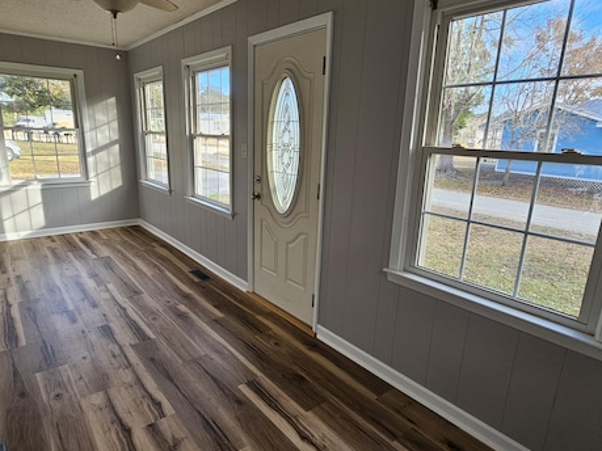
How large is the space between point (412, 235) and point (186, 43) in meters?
3.13

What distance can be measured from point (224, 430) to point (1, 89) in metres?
4.88

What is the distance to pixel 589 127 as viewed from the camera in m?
1.41

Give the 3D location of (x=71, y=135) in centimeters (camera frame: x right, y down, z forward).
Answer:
(-307, -120, 493)

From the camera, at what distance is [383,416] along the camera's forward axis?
6.49 ft

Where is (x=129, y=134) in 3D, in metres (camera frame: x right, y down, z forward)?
(-2.49, -1.33, 5.34)

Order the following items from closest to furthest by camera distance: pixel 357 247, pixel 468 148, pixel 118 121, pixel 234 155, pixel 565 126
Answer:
pixel 565 126 → pixel 468 148 → pixel 357 247 → pixel 234 155 → pixel 118 121

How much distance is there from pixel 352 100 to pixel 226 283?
221cm

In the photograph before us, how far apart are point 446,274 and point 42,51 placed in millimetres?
5311

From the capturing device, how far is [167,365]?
235 centimetres

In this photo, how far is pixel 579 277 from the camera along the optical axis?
1492 millimetres

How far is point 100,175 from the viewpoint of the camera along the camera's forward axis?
17.1 ft

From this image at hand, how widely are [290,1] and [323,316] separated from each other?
223cm

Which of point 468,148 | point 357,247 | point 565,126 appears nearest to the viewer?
point 565,126

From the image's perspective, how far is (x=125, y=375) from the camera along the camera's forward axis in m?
2.24

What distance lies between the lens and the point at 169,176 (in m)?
4.50

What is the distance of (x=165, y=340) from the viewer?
262 centimetres

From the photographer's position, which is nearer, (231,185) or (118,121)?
(231,185)

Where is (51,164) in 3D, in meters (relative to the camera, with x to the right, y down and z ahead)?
(-3.28, -0.81, 4.86)

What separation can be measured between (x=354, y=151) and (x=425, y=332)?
44.2 inches

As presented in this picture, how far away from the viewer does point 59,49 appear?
464 centimetres

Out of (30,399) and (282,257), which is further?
(282,257)
